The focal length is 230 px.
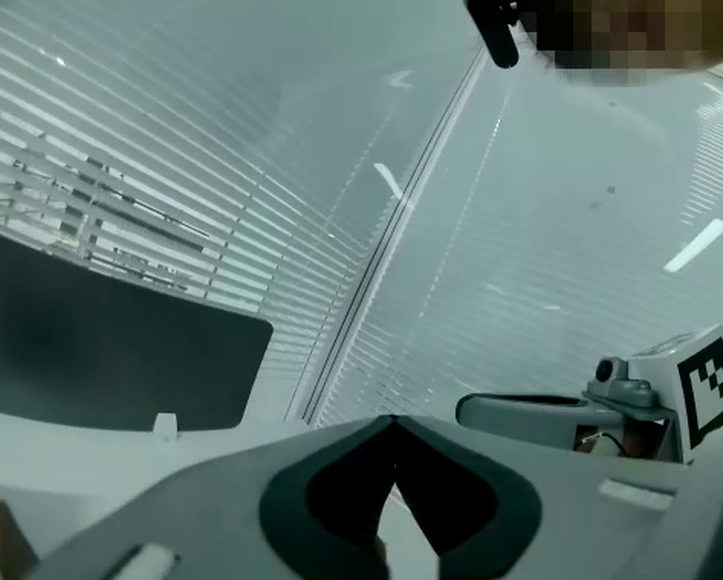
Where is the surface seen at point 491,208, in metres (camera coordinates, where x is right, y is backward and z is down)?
(0.314, -0.500, -0.205)

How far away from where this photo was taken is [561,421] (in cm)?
8.5

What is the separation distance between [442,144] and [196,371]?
84.0 centimetres

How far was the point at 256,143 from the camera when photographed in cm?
33.6

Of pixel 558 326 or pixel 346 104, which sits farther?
pixel 346 104

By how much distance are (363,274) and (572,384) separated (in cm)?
53.2

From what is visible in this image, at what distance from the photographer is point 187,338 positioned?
0.994ft

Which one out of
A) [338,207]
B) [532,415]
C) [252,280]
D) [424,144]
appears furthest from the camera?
[424,144]

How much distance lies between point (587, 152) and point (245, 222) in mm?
791

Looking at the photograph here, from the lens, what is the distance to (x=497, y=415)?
112 mm

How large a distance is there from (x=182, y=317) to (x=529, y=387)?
60.5cm

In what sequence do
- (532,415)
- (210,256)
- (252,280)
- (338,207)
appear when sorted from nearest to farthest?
(532,415), (210,256), (252,280), (338,207)

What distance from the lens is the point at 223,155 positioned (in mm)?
311

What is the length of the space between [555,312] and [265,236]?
571mm

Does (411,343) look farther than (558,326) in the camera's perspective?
Yes

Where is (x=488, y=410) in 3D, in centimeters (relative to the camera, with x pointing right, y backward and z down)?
(7.6, -11.7, 7.4)

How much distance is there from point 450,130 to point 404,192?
0.30m

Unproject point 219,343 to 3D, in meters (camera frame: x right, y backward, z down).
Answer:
(-0.230, -0.342, 0.083)

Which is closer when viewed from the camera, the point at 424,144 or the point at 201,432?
the point at 201,432

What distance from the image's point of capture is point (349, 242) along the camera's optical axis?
541mm

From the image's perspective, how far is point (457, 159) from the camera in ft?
1.96

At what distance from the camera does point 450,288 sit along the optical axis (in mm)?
510

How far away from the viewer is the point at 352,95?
1.357ft
